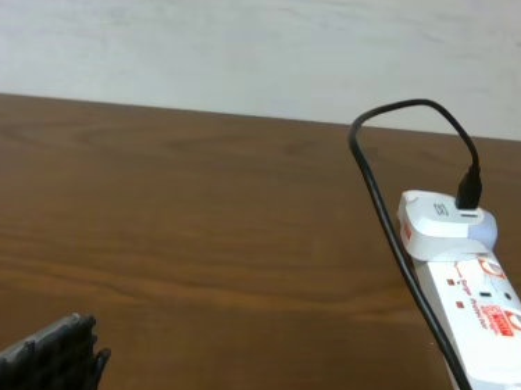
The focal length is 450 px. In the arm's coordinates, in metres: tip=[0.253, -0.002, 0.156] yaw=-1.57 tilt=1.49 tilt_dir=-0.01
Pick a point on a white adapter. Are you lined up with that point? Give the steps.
White adapter: pixel (443, 224)
Where the gripper would land if it went straight down: below the picture
Offset right in the picture ≈ 0.112 m
Offset up in the picture ≈ 0.222 m
Picture right, in the arm's axes = (cos(yaw), sin(yaw)) = (cos(-1.57), sin(-1.57)) = (0.001, -1.000)
Picture up, in the arm's axes = (-sin(yaw), cos(yaw)) = (1.000, 0.001)
Move = offset right * picture right + offset up * picture up = 0.112 * (0.001, -1.000) + 0.222 * (1.000, 0.001) = (0.222, -0.112) m
Goal = tip + move = (0.253, -0.002) + (0.222, -0.112) = (0.475, -0.114) m
Length of the move = sqrt(0.222^2 + (-0.112)^2) = 0.249 m
Lined up (within 0.02 m)? 0.249 >= 0.02, so no
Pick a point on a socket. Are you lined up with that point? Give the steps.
Socket: pixel (485, 308)
Where the gripper would land if it went straight down: below the picture
Offset right in the picture ≈ 0.136 m
Offset up in the picture ≈ 0.168 m
Picture right, in the arm's axes = (cos(yaw), sin(yaw)) = (cos(-1.57), sin(-1.57)) = (0.001, -1.000)
Picture up, in the arm's axes = (-sin(yaw), cos(yaw)) = (1.000, 0.001)
Move = offset right * picture right + offset up * picture up = 0.136 * (0.001, -1.000) + 0.168 * (1.000, 0.001) = (0.168, -0.136) m
Goal = tip + move = (0.253, -0.002) + (0.168, -0.136) = (0.421, -0.138) m
Length of the move = sqrt(0.168^2 + (-0.136)^2) = 0.216 m
Lined up (within 0.02 m)? 0.216 >= 0.02, so no
